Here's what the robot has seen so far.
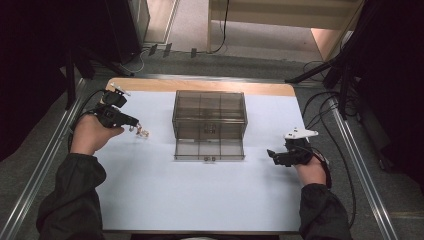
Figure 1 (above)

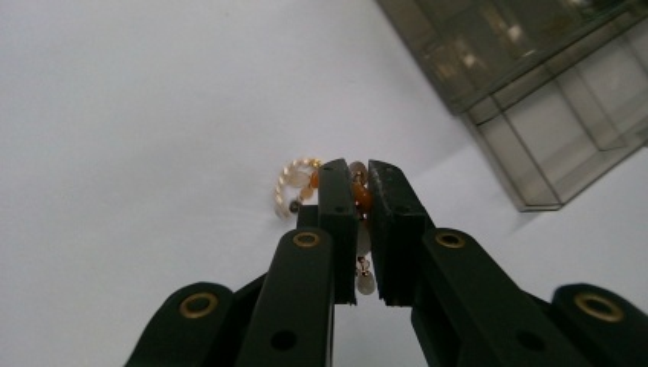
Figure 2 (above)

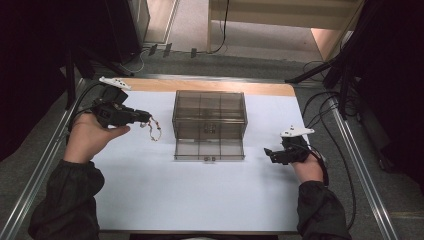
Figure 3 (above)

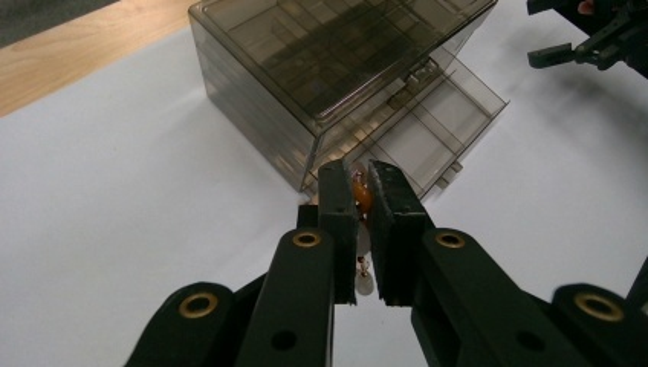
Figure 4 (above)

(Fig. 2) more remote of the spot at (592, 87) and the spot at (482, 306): spot at (592, 87)
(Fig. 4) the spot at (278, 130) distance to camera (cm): 24
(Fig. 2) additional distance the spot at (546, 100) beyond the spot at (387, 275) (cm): 15
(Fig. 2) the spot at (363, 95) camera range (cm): 22
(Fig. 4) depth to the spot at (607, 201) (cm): 36
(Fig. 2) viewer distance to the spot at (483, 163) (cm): 22
